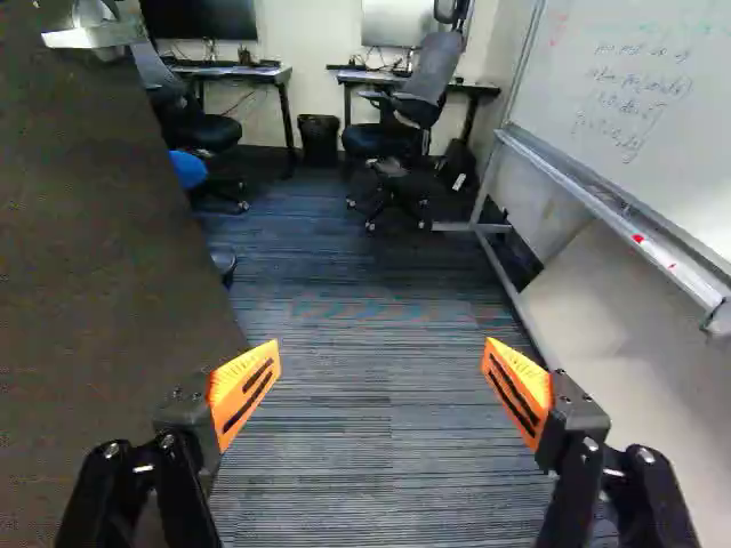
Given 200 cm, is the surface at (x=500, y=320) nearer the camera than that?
yep
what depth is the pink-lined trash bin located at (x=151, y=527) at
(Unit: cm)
pink-lined trash bin not found
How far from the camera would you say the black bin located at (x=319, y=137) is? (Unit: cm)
244.7 cm
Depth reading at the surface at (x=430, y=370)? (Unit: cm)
112.5 cm
